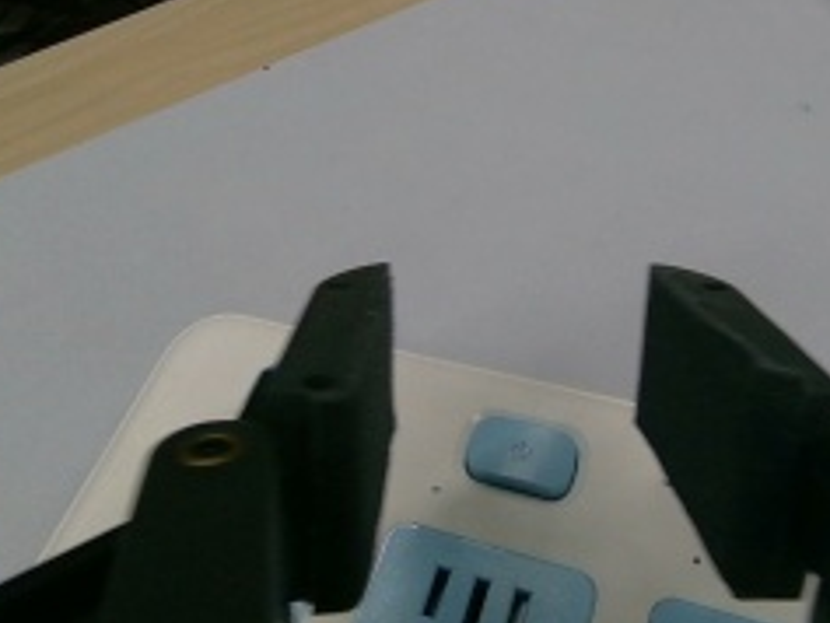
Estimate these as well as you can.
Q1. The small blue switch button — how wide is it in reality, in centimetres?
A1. 1.3 centimetres

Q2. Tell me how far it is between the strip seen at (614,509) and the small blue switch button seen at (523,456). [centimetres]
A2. 1.7 centimetres

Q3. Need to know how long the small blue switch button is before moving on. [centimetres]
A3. 1.9 centimetres

